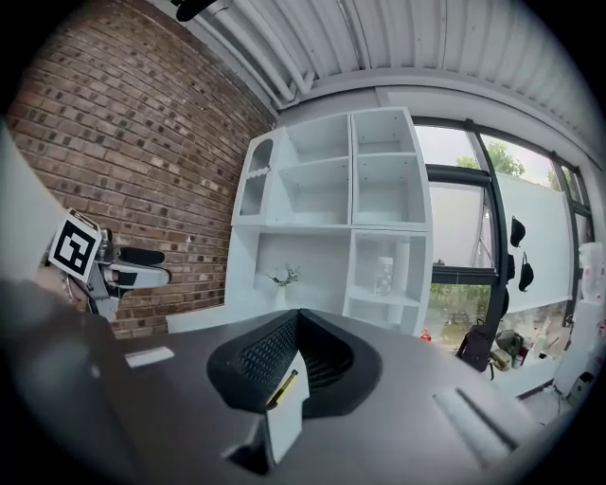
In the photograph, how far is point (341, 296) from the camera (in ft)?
2.622

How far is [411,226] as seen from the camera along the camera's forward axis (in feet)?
1.399

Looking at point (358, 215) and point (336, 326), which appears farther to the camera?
point (358, 215)

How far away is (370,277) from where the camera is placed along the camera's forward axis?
0.740 metres

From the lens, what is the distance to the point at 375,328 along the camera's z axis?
7.5cm

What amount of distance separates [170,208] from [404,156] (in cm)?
113.4

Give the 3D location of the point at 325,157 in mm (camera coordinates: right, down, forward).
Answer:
(157, -556, 883)

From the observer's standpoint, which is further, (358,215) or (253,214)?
(253,214)

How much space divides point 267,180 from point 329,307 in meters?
0.823

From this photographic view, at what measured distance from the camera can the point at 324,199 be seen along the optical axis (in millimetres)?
854

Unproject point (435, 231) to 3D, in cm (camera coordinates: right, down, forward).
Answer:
(108.1, -6.7, 91.2)

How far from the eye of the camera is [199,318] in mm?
565

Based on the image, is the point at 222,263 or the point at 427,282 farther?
the point at 222,263

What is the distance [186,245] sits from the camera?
0.681 meters

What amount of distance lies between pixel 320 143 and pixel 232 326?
3.459 ft

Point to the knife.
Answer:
(283, 388)

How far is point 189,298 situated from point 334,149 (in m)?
1.327

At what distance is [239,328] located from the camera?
0.074 meters
